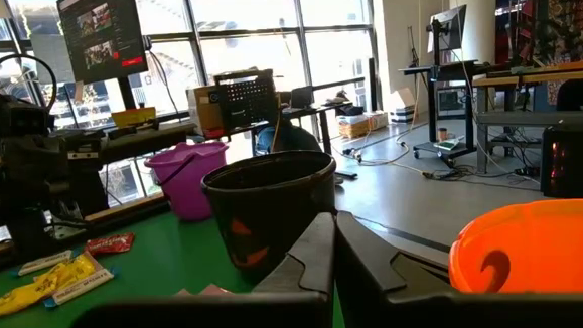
To grasp the black bucket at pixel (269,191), the jaws have to slide left.
Counting only the direction the gripper points, the black bucket is ahead of the jaw tips by 22.6 centimetres.
